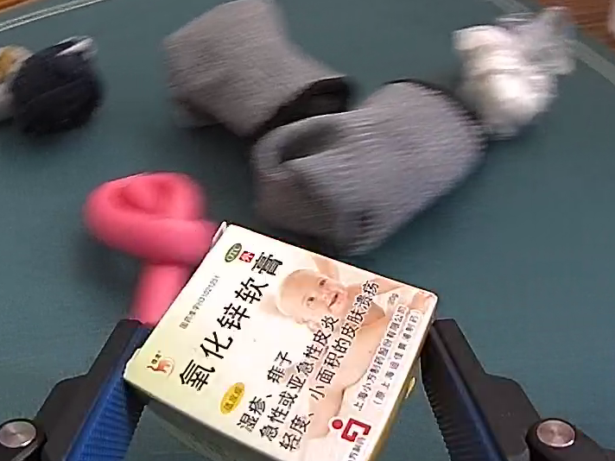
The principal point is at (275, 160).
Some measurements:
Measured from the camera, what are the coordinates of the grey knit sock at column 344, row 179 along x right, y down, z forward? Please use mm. 21, -3, 193
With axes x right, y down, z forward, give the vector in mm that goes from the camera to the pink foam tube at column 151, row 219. -51, 12, 197
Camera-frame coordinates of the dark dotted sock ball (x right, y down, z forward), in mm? -120, -50, 255
